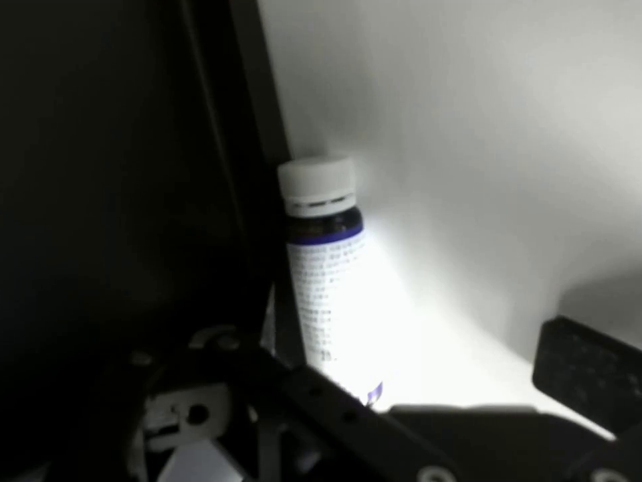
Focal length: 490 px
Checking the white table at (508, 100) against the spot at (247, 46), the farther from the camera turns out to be the spot at (247, 46).
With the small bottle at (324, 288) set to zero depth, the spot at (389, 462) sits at -3.2 inches.
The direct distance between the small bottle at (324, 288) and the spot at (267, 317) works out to 1.0 inches.
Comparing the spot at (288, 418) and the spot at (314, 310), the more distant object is the spot at (314, 310).
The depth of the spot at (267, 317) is 5.3 inches.
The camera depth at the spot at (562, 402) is 5.5 inches.
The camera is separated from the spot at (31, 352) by 5.6 inches.
